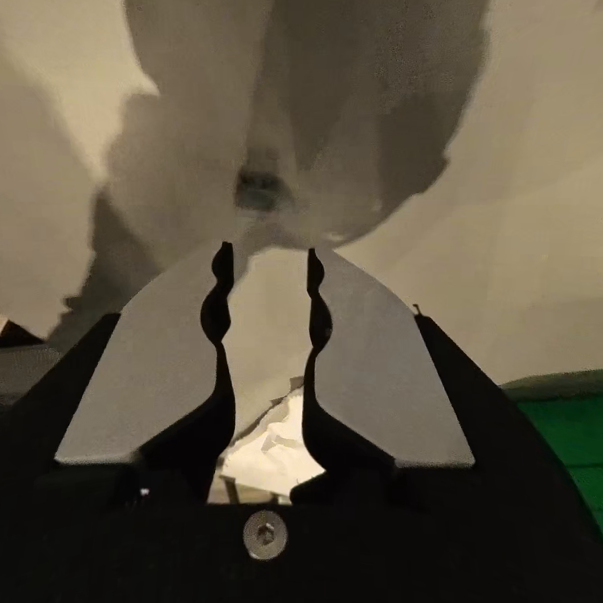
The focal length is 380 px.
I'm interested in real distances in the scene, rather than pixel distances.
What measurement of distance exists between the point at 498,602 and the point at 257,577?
1.12 inches

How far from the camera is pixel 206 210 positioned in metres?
0.155

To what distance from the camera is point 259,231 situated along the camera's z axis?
0.167 metres

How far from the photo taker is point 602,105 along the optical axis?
0.131 m

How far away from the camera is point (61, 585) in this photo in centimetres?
4.5

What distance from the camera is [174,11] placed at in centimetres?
9.8

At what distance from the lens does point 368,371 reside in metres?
0.081

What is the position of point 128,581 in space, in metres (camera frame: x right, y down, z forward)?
(-0.021, 0.033, 0.046)

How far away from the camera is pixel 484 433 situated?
72 millimetres

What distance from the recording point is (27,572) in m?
0.045

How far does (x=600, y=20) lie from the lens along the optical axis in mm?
110

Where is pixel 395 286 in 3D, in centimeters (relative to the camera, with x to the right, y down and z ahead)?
(4.7, -1.0, 20.3)

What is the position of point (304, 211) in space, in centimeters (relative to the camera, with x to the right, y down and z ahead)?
(-0.1, -4.0, 15.9)
